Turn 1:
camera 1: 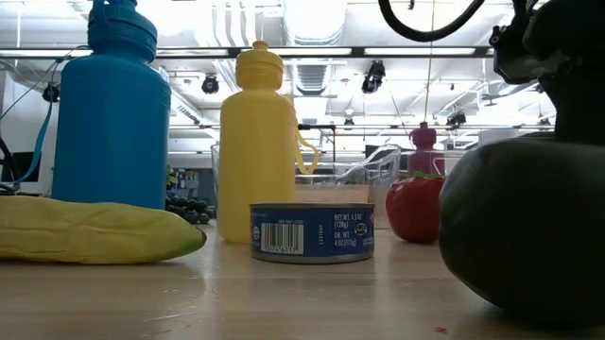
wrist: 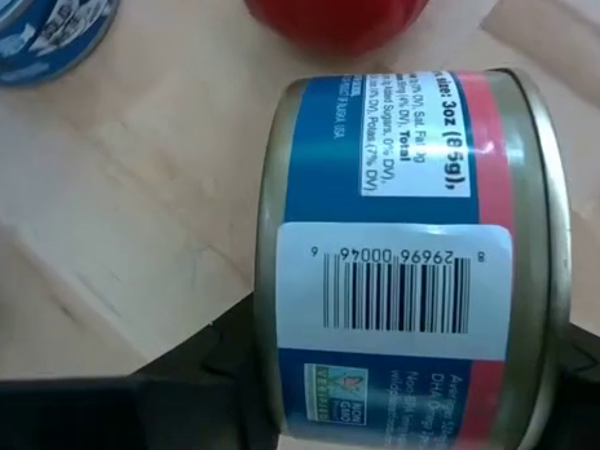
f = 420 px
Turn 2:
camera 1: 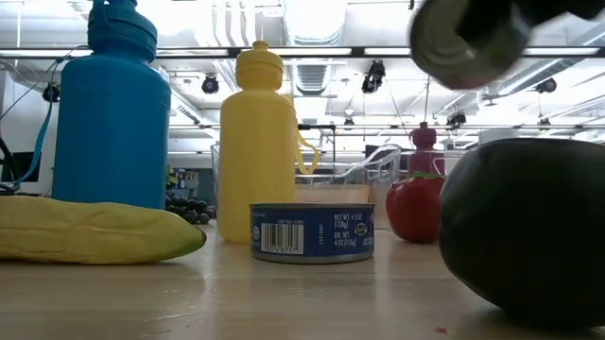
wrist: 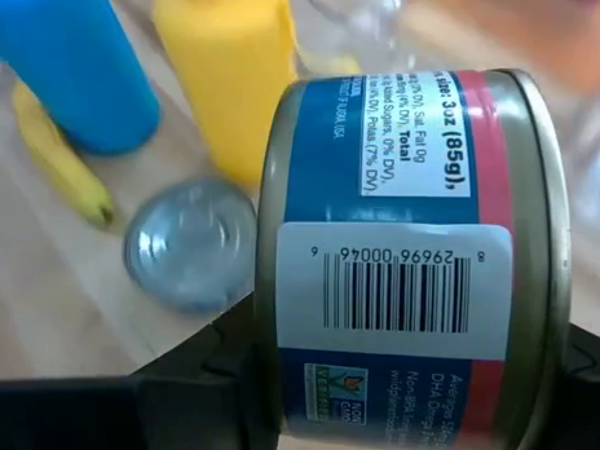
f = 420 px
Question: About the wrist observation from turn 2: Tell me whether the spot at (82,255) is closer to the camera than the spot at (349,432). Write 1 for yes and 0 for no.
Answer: 0

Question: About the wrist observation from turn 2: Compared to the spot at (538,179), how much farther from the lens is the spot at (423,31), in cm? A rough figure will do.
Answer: 33 cm

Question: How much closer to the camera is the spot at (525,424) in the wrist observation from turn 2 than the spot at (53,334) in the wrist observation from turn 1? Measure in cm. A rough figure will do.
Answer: 10 cm

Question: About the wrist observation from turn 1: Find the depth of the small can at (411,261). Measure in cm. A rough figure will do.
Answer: 6 cm

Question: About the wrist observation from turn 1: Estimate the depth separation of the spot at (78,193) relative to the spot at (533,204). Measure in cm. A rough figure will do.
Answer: 10 cm

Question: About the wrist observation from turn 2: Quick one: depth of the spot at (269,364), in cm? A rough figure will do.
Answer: 6 cm

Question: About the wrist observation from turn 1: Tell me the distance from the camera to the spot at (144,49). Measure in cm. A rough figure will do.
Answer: 16 cm

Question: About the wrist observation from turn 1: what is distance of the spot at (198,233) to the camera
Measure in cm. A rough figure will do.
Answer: 15 cm

